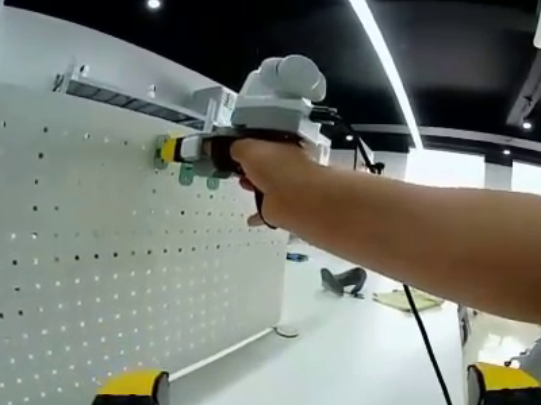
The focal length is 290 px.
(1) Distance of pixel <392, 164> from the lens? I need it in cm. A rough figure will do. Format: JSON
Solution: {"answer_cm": 546}
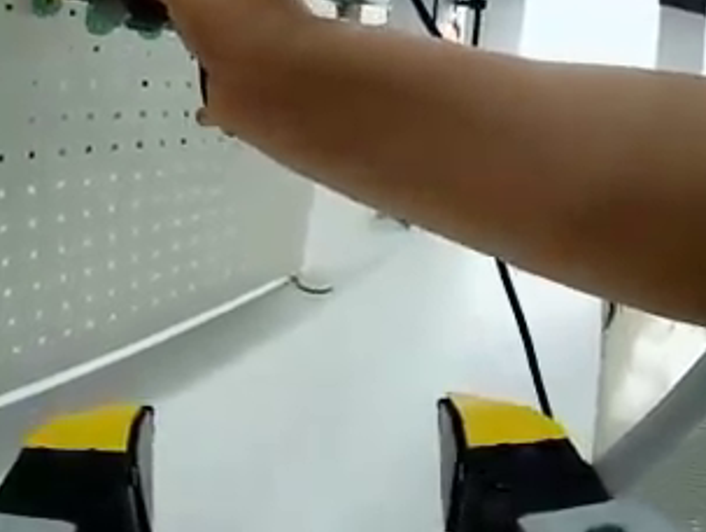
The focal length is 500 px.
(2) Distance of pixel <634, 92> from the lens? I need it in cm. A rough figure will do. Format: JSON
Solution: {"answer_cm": 14}
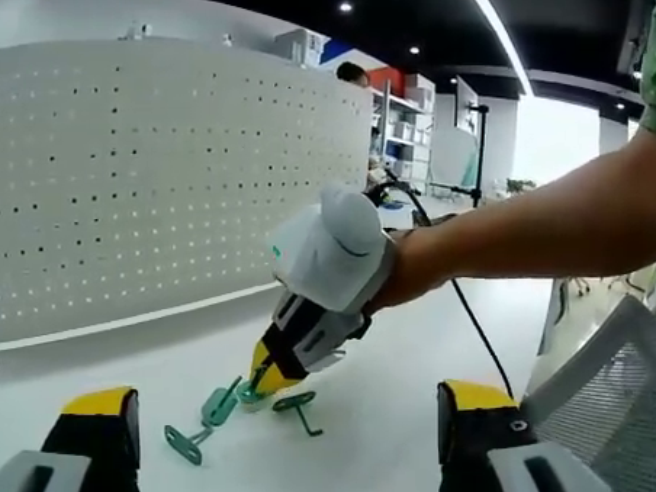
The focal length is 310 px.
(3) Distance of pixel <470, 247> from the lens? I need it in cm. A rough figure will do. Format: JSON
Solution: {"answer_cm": 22}
